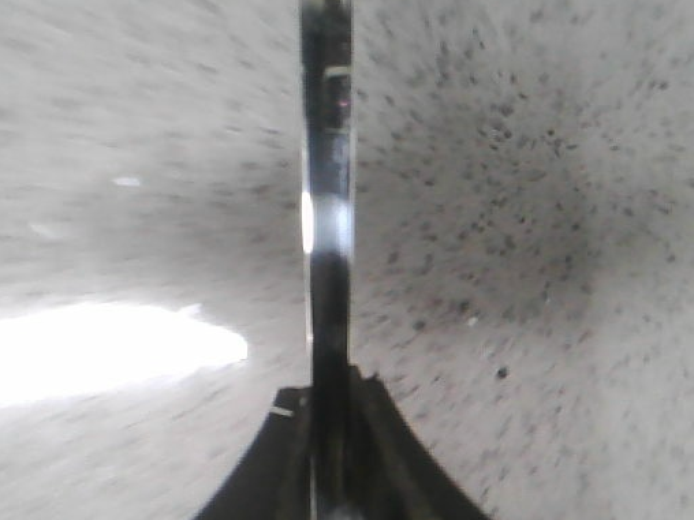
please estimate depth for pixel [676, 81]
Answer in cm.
About 18.1 cm

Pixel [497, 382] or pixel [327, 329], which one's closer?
Pixel [327, 329]

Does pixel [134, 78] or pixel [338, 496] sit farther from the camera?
Pixel [134, 78]

